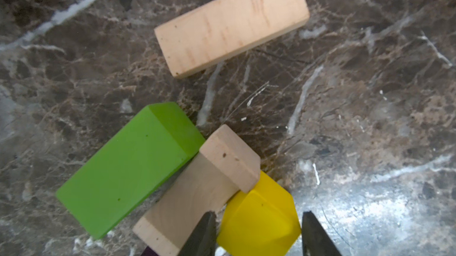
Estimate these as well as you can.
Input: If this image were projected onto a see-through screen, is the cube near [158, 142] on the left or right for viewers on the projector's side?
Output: left
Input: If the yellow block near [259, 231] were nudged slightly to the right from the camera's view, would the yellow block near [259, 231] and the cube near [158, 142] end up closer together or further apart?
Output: further apart
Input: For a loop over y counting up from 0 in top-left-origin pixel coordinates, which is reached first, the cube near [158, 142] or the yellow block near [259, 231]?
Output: the cube
